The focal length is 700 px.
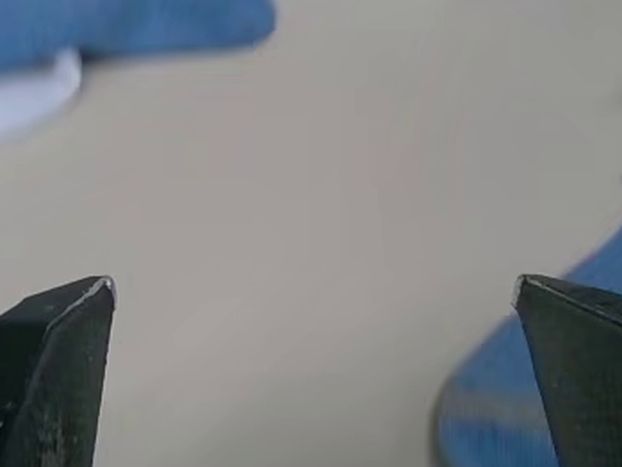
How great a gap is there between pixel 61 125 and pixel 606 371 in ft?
0.615

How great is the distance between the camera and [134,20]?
0.253 meters

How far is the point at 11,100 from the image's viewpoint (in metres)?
0.221

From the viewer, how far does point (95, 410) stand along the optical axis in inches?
3.56

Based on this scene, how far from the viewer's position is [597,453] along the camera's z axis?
3.26 inches

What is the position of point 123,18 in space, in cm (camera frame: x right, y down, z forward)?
(-6.9, -7.8, 25.2)

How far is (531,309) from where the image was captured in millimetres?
104

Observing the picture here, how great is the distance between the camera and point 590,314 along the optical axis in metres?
0.085

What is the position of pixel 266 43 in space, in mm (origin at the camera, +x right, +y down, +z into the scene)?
(-17, -72, 267)

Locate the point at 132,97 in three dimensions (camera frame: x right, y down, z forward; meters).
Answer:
(-0.061, -0.047, 0.236)

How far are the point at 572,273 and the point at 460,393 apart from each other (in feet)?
0.205

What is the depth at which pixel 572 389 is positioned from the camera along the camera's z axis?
0.294ft

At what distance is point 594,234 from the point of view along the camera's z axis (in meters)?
0.232

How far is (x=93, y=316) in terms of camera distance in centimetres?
8.8

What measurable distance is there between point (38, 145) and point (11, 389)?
166 mm

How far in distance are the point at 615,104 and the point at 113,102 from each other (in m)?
0.190
